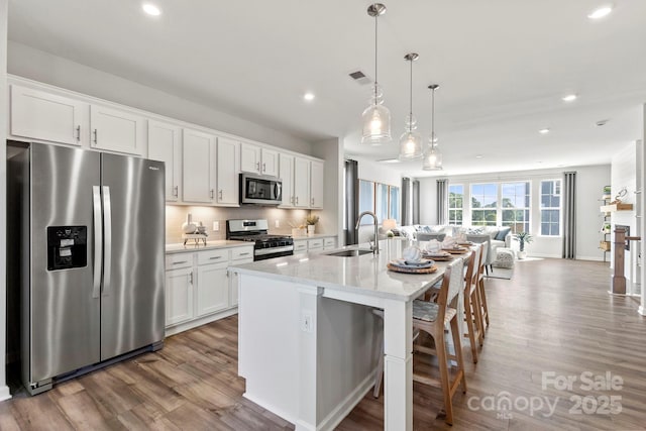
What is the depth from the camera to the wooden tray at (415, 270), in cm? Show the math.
Opposite edges: (387, 268), (436, 270)
Real span across the view: about 30.2 cm
Apparent span = sqrt((436 - 387)^2 + (270 - 268)^2) = 49 px
Focal length: about 320 px
Distance = focal length * real span / apparent span = 320 * 30.2 / 49 = 197.2 cm
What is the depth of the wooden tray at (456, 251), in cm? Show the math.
Opposite edges: (442, 250), (467, 249)
Real span across the view: about 23.0 cm
Apparent span = sqrt((467 - 442)^2 + (250 - 249)^2) = 25 px
Distance = focal length * real span / apparent span = 320 * 23.0 / 25 = 294.4 cm
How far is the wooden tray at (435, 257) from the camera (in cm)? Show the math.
Opposite edges: (422, 257), (453, 257)
Real span across the view: about 23.7 cm
Apparent span = 453 - 422 = 31 px
Distance = focal length * real span / apparent span = 320 * 23.7 / 31 = 244.6 cm
